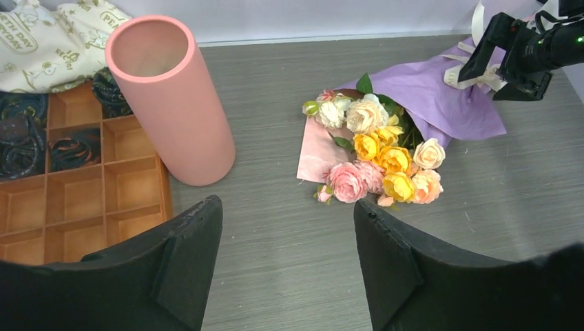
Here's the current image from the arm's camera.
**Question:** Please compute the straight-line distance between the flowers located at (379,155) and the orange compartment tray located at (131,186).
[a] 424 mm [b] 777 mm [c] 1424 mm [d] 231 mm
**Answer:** a

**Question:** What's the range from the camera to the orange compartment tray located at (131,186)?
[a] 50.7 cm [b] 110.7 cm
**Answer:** a

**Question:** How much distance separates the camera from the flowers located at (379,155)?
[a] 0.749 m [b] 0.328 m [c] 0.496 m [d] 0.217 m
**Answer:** c

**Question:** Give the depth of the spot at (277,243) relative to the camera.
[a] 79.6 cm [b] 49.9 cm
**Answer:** b

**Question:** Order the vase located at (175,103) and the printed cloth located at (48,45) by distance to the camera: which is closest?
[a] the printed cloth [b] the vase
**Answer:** b

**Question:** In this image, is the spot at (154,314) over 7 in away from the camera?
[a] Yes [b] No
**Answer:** b

